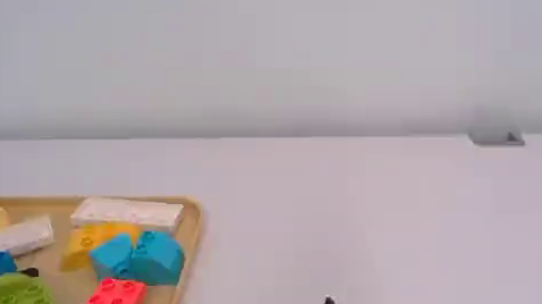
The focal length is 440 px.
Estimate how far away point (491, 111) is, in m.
0.586
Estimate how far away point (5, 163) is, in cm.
50.5
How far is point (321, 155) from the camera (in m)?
0.526
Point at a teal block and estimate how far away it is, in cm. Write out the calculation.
Location: (112, 255)
Edge pixels: (91, 257), (131, 255)
Span in pixels = √((131 − 91)² + (257 − 255)²) = 40 px
True span ≈ 3.0 cm
Depth = focal length × true span ÷ span in pixels = 440 × 3.0 ÷ 40 = 33.0 cm
